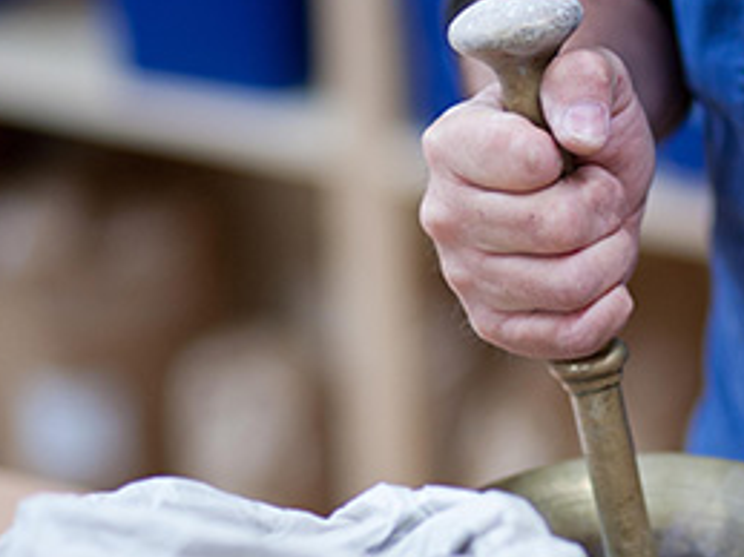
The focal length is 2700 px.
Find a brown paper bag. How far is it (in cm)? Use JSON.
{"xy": [81, 317], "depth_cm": 234.5}
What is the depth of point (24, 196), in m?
2.42
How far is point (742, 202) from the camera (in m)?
1.32
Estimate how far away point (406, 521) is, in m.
0.89
